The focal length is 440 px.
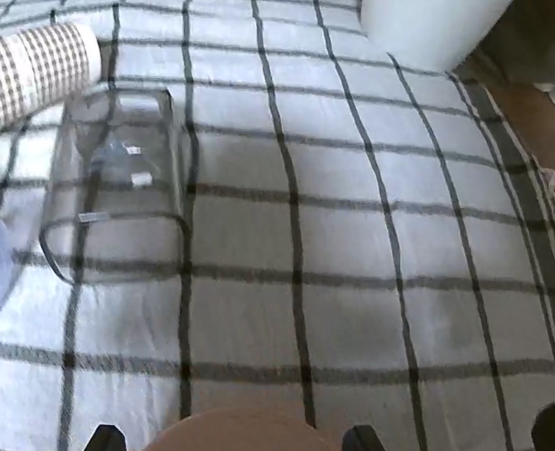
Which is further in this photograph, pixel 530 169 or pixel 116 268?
pixel 530 169

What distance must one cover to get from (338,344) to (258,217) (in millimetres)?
83

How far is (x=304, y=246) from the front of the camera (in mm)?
242

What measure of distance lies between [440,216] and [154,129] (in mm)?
184

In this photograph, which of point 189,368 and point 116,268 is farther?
point 116,268

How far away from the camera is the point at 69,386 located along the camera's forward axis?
0.574ft

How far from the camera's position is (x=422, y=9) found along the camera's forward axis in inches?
13.04

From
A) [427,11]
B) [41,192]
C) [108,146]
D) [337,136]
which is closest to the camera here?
[108,146]

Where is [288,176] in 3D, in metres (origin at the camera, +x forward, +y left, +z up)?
(0.269, -0.007, 0.030)

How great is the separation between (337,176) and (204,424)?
21.0 cm

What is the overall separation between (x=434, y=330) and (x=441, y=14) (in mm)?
264

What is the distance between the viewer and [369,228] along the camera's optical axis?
258mm

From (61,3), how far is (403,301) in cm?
40.0

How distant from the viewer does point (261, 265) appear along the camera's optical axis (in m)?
0.230

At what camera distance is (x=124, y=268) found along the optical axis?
0.213 m

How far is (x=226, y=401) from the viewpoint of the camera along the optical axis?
0.187 metres

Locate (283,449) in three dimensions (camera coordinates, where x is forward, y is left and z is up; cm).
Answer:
(8.5, -0.2, -4.7)

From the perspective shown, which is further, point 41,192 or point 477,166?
point 477,166

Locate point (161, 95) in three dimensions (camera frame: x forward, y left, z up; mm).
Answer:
(219, 58, 70)

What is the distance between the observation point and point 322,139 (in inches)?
11.56

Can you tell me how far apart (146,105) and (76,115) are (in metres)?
0.036

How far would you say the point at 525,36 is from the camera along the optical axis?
1.287 feet

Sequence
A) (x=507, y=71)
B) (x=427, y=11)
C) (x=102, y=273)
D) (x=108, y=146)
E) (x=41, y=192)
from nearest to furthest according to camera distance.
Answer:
(x=108, y=146) < (x=102, y=273) < (x=41, y=192) < (x=427, y=11) < (x=507, y=71)
